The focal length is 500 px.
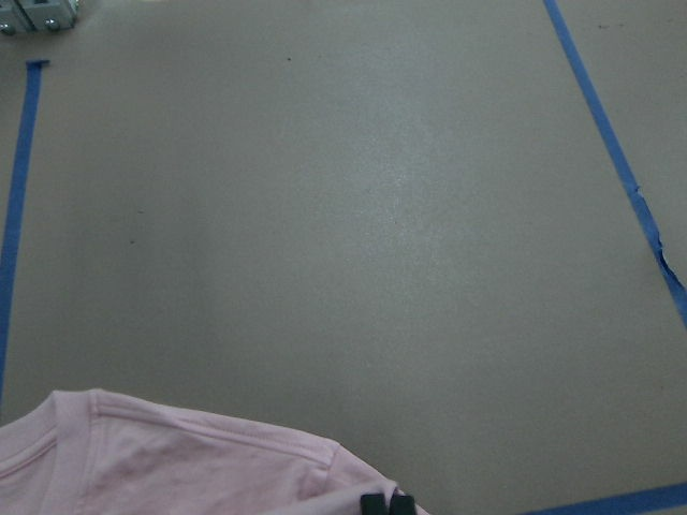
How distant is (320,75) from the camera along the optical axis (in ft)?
1.200

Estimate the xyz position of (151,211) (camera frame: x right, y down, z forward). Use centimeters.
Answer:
(-12.3, -2.8, 31.6)

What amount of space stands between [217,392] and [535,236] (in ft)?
0.697

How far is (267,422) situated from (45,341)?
13.6cm

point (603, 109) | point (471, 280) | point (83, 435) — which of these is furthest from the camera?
point (603, 109)

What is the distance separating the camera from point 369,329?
0.939ft

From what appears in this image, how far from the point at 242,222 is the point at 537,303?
18.7 centimetres

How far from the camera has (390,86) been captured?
0.362m

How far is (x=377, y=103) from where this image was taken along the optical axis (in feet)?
1.166

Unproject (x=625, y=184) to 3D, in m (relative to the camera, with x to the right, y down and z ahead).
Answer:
(0.187, -0.048, 0.330)

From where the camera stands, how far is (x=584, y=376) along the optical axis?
27.7cm

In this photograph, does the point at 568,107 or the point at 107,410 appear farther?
the point at 568,107

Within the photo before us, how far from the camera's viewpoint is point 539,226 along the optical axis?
1.037 ft

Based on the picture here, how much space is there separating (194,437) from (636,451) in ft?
0.763

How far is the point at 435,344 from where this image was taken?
28.3 centimetres

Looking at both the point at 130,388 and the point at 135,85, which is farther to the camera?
the point at 135,85

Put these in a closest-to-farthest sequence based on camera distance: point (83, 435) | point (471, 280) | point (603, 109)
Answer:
point (83, 435) < point (471, 280) < point (603, 109)

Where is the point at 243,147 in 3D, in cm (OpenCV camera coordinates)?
(-6.9, -7.4, 33.7)

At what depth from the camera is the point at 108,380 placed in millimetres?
273

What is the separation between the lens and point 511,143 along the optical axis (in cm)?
34.3

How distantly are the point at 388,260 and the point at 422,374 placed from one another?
0.072 meters

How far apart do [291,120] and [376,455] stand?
22.5 cm

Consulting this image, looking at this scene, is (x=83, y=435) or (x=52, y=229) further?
(x=52, y=229)
